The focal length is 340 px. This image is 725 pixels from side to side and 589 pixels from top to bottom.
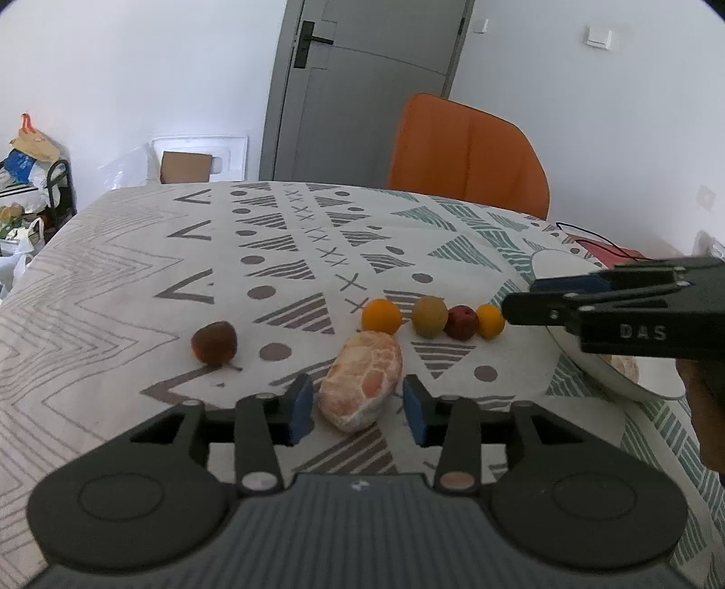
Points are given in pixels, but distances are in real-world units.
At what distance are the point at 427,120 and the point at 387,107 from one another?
3.239 ft

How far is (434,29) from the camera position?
3.976 feet

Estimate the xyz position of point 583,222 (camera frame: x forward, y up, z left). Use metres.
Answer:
(0.890, 0.258, -0.717)

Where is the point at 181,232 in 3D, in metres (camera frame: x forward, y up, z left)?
(0.261, 0.062, 0.155)

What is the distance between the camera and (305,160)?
149.6 cm

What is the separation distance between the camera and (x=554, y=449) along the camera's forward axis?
6.3 centimetres

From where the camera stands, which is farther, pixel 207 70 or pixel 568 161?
pixel 207 70

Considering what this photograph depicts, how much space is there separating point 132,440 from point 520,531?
8.8 cm

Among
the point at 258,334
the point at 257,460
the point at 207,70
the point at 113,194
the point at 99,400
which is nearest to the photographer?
the point at 257,460

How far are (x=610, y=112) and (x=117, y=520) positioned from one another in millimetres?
1230

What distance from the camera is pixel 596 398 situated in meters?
0.200

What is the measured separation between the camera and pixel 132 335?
16.3cm

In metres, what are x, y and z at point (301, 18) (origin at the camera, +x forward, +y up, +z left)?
(1.044, 1.218, 0.251)

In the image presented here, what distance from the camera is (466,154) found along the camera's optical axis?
720 mm

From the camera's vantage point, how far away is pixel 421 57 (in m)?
1.300

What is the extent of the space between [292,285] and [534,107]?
4.169 feet

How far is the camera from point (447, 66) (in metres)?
1.361

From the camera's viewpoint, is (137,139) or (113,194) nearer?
(113,194)

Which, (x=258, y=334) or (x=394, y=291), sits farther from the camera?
(x=394, y=291)

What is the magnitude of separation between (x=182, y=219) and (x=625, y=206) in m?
1.065

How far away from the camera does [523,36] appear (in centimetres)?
93.4

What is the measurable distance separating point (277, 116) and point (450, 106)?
958mm

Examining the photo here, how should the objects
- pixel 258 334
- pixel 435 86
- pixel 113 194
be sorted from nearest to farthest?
pixel 258 334
pixel 113 194
pixel 435 86
